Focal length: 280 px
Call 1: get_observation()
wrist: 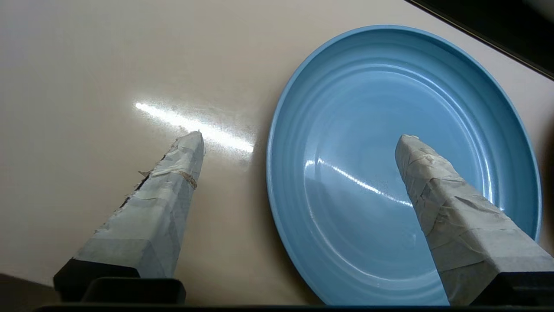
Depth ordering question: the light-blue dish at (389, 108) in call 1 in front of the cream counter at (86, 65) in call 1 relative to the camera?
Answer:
No.
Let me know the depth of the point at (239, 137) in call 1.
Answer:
It's 6.9 in away.
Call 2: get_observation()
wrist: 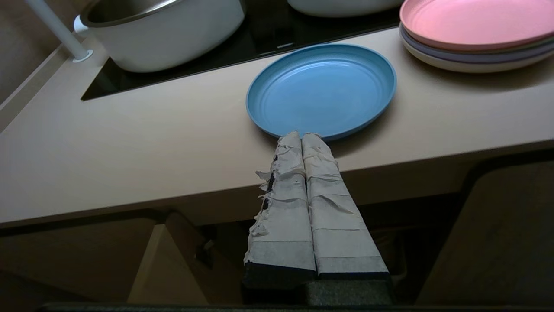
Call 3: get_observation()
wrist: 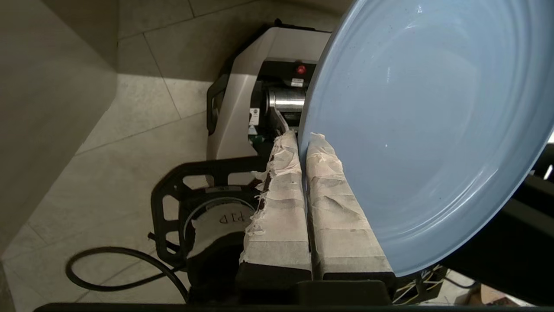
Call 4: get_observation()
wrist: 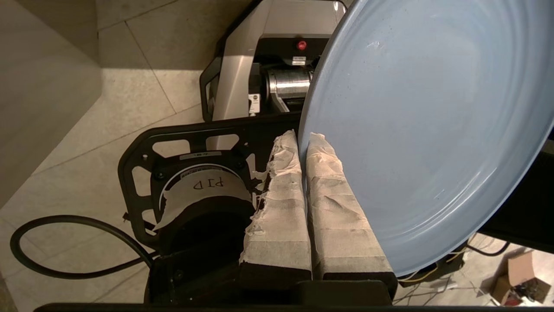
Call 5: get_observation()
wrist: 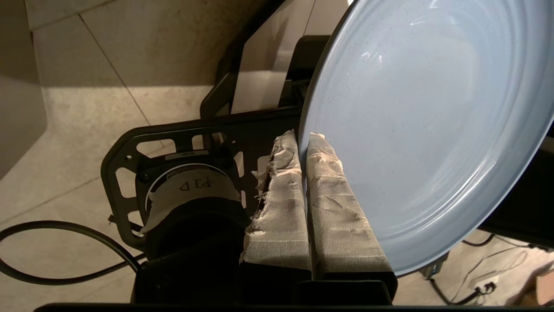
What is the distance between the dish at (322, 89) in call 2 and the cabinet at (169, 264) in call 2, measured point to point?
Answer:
They're about 12.6 in apart.
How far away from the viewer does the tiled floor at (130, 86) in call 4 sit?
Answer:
Somewhere near 36.8 in.
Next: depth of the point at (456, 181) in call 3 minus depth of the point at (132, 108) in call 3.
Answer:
My estimate is -32.1 in.
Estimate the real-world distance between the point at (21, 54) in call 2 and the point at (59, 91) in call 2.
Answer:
They're about 7.5 in apart.
